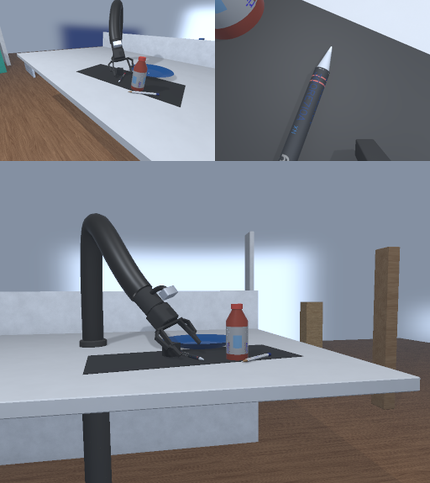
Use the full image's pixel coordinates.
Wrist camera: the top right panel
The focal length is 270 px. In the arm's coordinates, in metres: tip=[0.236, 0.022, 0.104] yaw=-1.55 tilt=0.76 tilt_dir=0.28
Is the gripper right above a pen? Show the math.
Pen: pixel (298, 132)
Going straight down, the gripper lands at: (282, 152)
Gap right in the picture ≈ 0.010 m
Gap up in the picture ≈ 0.011 m
Picture right, in the arm's axes = (cos(yaw), sin(yaw)) = (cos(-1.55), sin(-1.55)) = (0.021, -1.000)
Picture up, in the arm's axes = (-sin(yaw), cos(yaw)) = (1.000, 0.021)
Move = gap right · picture right + gap up · picture up = 0.010 · (0.021, -1.000) + 0.011 · (1.000, 0.021) = (0.011, -0.010) m
Target = tip + move = (0.236, 0.022) + (0.011, -0.010) = (0.247, 0.012) m
Length of the move = √(0.011² + (-0.010)²) = 0.015 m
Lined up (within 0.02 m)? 0.015 < 0.02, so yes
